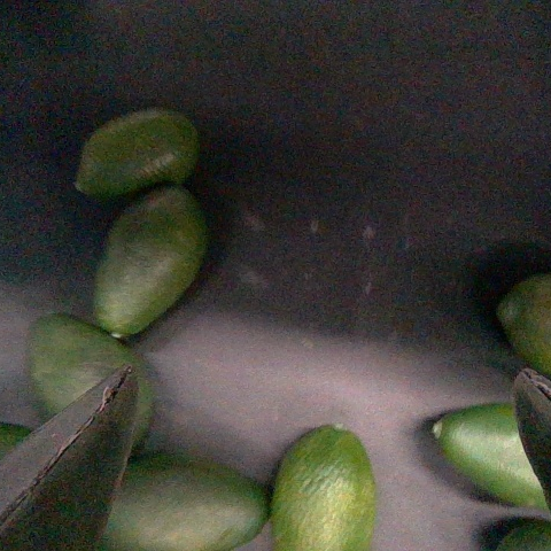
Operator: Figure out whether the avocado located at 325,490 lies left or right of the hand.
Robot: Right
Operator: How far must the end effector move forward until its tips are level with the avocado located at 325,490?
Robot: About 2.8 in
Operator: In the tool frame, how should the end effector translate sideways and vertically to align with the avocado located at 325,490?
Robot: 0.4 in to the right; 5.4 in down
